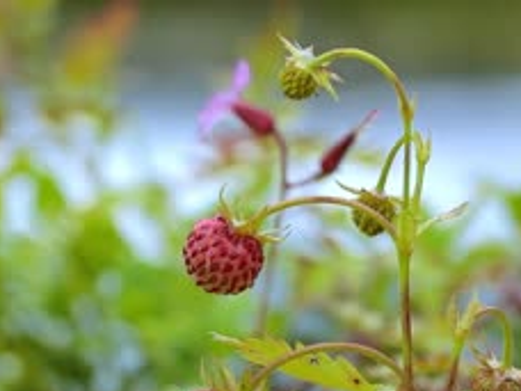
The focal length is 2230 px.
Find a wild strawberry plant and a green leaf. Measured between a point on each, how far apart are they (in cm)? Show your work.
Wild strawberry plant: pixel (327, 364), depth: about 23.8 cm
Green leaf: pixel (307, 366), depth: about 24.1 cm
Difference in the image plane: about 0.2 cm
Depth difference = 24.1 - 23.8 = 0.3 cm
Distance = sqrt(difference in the image plane^2 + depth difference^2) = sqrt(0.2^2 + 0.3^2) = 0.4 cm
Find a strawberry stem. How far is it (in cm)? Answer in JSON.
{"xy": [325, 202], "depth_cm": 23.0}
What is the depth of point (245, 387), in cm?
24.5
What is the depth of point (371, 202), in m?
0.246
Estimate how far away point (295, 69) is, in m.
0.244
